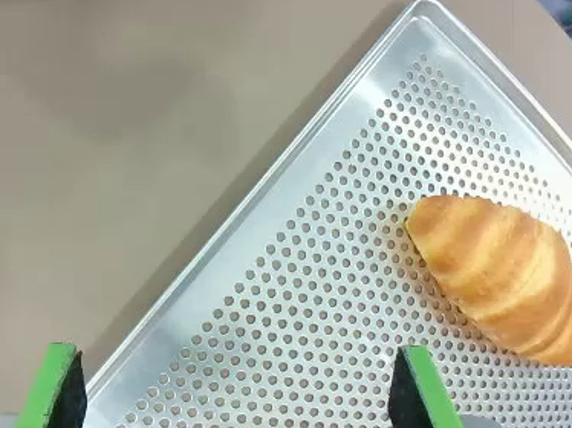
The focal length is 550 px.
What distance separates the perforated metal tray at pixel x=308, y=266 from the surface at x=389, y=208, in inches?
2.2

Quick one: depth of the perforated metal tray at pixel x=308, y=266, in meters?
0.277

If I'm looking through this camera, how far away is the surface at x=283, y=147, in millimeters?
281

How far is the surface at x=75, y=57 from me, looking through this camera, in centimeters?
25.6

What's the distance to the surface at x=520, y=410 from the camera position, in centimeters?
30.7

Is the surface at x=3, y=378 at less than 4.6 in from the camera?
No

